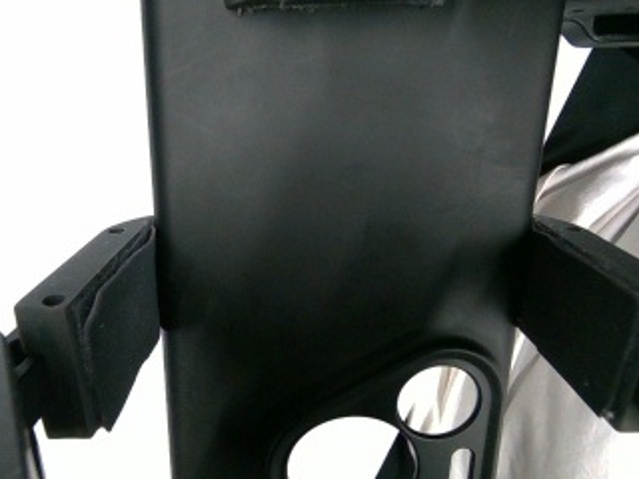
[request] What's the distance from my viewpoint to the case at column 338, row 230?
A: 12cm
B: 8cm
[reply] B
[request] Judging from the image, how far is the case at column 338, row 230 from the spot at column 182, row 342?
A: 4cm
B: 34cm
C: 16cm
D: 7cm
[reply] A
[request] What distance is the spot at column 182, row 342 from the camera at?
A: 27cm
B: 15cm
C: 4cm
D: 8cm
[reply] D
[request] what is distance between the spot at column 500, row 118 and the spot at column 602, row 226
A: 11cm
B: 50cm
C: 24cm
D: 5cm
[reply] C
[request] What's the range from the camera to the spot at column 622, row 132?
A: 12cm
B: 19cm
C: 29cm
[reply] C
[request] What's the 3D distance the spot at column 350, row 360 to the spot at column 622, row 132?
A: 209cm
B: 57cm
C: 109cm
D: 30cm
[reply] D
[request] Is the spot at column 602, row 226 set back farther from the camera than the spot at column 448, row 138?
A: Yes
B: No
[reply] A
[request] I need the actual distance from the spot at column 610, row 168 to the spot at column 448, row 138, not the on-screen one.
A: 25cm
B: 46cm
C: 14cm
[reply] A
